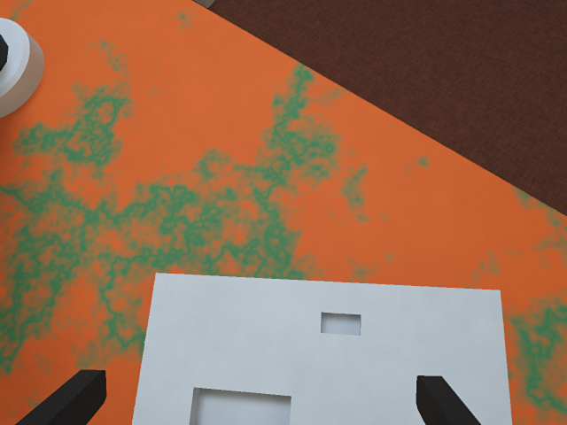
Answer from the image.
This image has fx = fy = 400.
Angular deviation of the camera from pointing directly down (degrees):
19
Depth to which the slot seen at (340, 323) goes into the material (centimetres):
0.7
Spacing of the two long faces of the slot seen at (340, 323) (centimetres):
1.2
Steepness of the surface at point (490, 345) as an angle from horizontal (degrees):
0
